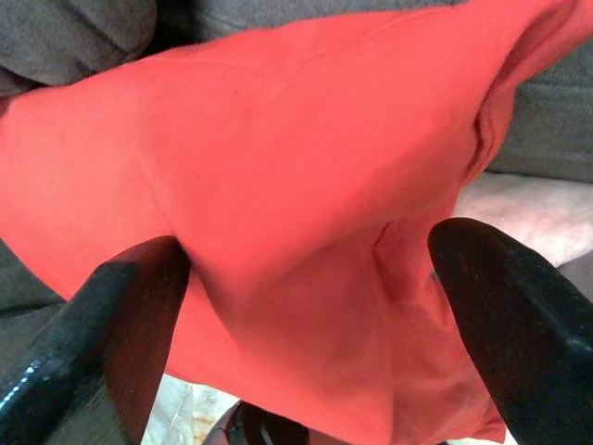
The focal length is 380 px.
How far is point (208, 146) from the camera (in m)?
0.092
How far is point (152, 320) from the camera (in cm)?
7.6
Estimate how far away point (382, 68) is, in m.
0.078
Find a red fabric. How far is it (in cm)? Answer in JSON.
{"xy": [301, 150], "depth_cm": 8.0}
